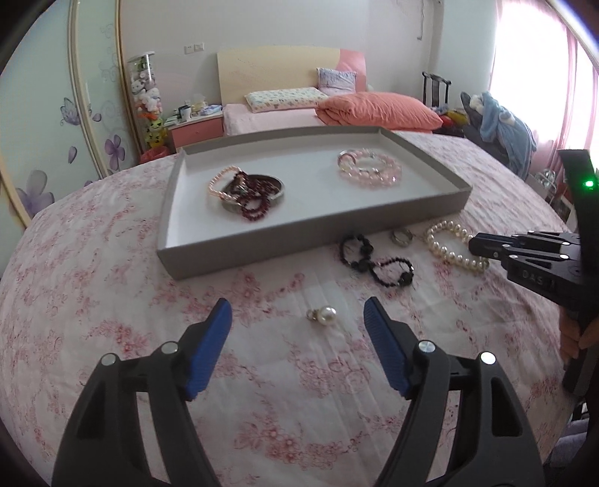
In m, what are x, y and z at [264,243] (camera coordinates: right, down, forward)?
(-0.024, -0.001, 0.162)

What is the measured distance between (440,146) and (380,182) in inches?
11.52

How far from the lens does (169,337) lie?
129 millimetres

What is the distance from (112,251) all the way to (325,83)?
2230 mm

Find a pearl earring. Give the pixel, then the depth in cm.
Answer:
[321, 314], 13.8 cm

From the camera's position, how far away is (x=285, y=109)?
154.9 centimetres

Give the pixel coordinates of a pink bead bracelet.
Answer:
[370, 173]

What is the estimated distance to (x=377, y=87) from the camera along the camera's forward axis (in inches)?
81.98

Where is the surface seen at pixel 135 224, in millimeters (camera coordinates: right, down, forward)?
(-181, -22, 209)

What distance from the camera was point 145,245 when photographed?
0.614 ft

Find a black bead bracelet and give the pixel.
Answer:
[360,265]

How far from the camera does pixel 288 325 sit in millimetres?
140

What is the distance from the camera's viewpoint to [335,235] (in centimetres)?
18.1

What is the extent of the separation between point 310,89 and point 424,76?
1.311 m

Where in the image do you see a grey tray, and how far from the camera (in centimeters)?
(300,230), 16.3 centimeters

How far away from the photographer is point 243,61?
149.7 centimetres

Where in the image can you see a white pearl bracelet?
[452,248]

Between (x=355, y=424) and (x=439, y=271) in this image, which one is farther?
(x=439, y=271)

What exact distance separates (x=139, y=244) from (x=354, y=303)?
0.664ft

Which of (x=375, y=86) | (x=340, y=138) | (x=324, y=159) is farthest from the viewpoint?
(x=375, y=86)

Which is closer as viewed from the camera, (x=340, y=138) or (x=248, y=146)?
(x=248, y=146)

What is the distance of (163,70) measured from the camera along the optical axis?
1.307m

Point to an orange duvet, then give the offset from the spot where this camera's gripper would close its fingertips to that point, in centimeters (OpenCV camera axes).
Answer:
(378,109), offset (43.1, -76.3, 90.9)
